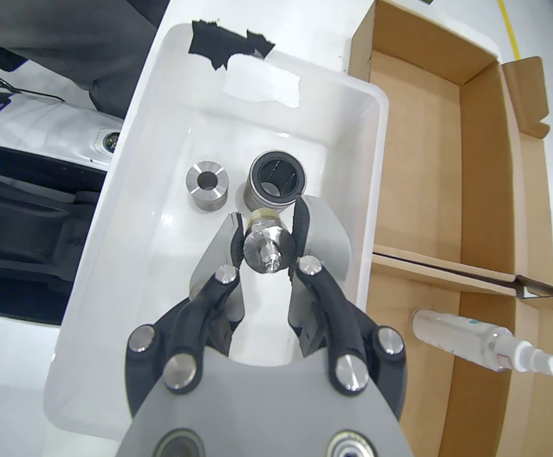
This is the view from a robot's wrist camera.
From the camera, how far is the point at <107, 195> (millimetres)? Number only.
145
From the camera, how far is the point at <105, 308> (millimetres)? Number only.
183
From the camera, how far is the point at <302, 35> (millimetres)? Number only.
305
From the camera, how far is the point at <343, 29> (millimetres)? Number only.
319
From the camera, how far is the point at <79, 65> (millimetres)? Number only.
338
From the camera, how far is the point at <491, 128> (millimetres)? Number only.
296
